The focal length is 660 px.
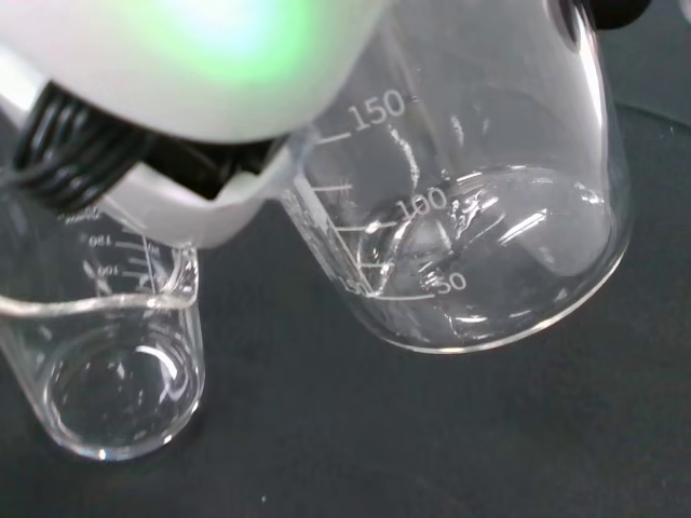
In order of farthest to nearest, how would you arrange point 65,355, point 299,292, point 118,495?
point 299,292 > point 65,355 > point 118,495

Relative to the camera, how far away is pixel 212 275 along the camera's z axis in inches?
12.14

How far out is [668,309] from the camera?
1.062 feet

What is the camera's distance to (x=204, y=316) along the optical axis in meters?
0.293

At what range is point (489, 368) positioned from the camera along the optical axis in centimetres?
29.1

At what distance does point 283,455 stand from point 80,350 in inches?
3.71

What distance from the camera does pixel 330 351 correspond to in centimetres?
28.9

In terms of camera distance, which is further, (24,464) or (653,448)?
(653,448)

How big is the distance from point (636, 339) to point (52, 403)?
0.254 metres

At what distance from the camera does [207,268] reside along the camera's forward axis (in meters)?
0.311

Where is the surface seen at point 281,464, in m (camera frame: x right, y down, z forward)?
(-0.026, 0.079, 0.254)

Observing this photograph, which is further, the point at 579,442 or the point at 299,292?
the point at 299,292

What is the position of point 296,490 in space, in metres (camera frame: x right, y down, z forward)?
(-0.019, 0.086, 0.248)

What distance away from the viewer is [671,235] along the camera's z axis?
14.05 inches

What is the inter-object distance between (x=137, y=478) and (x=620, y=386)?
0.669ft

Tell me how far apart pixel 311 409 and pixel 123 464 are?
2.90 inches

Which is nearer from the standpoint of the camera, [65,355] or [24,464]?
[24,464]

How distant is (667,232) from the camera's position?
14.11 inches

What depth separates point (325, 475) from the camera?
253 mm

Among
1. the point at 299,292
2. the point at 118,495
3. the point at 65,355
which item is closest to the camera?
the point at 118,495

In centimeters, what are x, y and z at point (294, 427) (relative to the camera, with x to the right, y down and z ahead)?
(-2.2, 6.7, 26.4)

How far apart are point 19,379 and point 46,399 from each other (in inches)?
0.53

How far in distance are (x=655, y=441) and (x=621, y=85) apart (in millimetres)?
259
